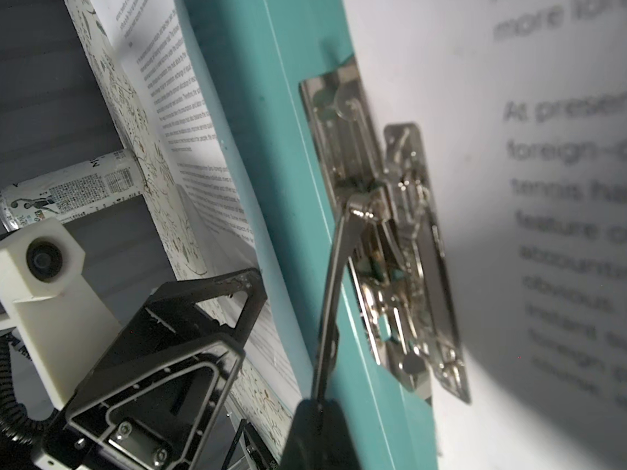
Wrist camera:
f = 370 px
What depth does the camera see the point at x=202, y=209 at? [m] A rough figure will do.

Depth: 0.27 m.

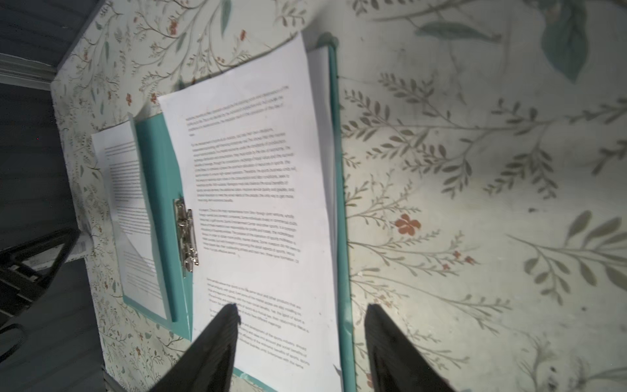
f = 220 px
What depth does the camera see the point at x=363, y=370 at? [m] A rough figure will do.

Depth: 0.18 m.

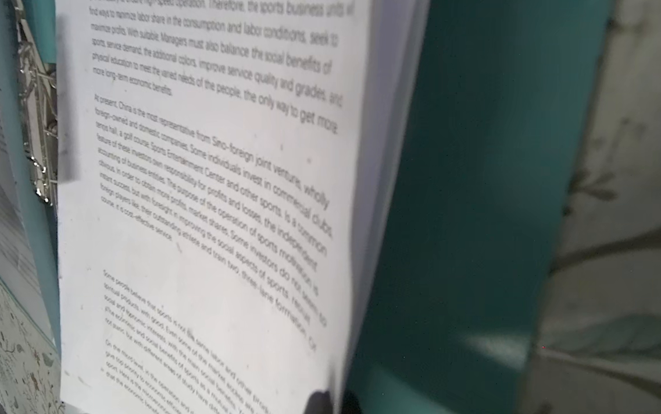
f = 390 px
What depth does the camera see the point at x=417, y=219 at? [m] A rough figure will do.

Depth: 0.09 m.

